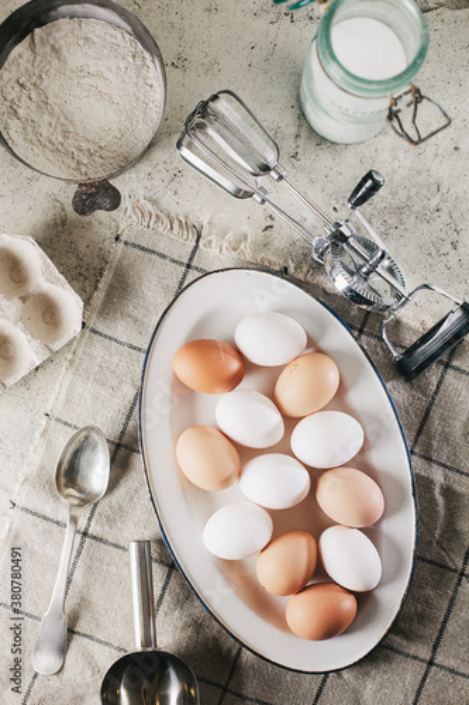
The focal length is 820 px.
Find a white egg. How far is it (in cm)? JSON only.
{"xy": [237, 530], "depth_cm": 64.3}
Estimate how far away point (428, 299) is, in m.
0.71
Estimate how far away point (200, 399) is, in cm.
68.4
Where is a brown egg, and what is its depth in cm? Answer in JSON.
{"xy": [209, 365], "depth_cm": 64.5}
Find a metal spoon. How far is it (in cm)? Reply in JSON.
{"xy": [78, 497], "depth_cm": 68.4}
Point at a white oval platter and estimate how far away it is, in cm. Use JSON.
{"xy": [196, 504], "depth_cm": 67.3}
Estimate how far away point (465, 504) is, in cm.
69.5
